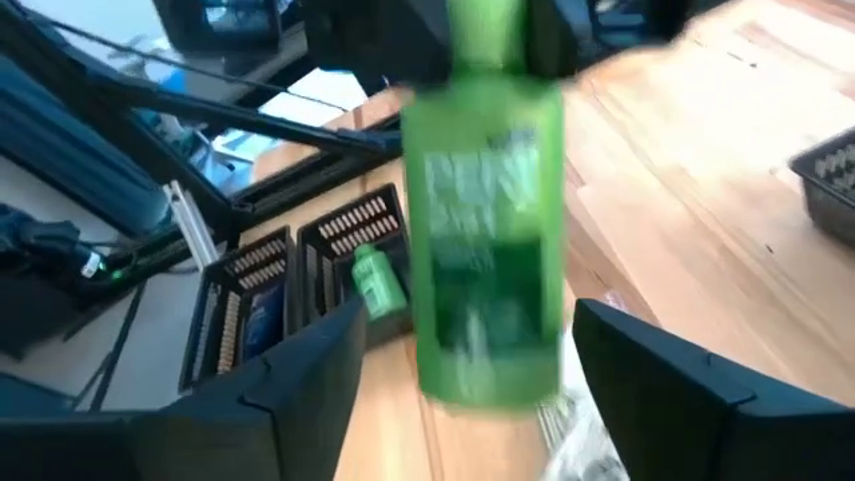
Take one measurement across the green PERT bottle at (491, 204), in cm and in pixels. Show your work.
Actual span ≈ 3.4 cm
Edges: (409, 204), (561, 204)
Span in the image = 561 - 409 = 152 px
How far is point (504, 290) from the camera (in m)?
0.095
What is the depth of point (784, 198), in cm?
31.8
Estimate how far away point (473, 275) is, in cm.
9.5
